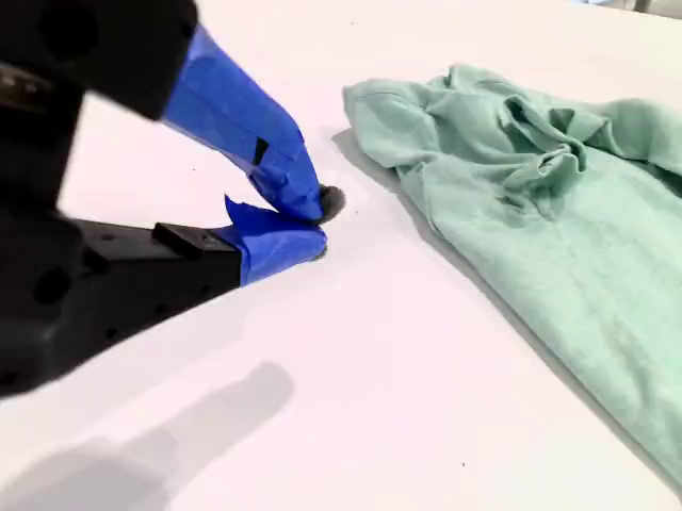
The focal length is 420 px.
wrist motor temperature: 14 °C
i need the depth for the shirt near (555, 212)
(Unit: cm) Answer in JSON.
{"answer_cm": 18.1}

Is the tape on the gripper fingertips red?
No, the tape on the fingertips is blue.

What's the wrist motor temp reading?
The wrist motor temperature reads 14 °C.

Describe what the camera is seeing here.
A dark gripper with taped fingertips is over a white surface, next to a crumpled piece of fabric.

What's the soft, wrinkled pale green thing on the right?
It's a piece of fabric, possibly a garment.

